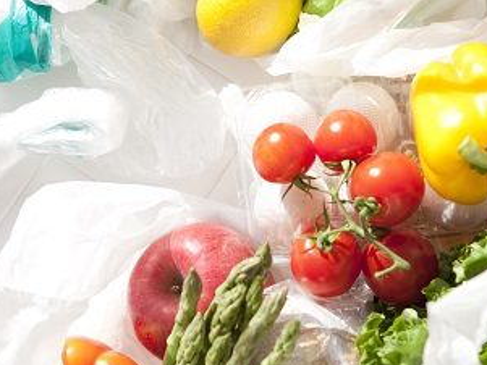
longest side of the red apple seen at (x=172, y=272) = 8.0 centimeters
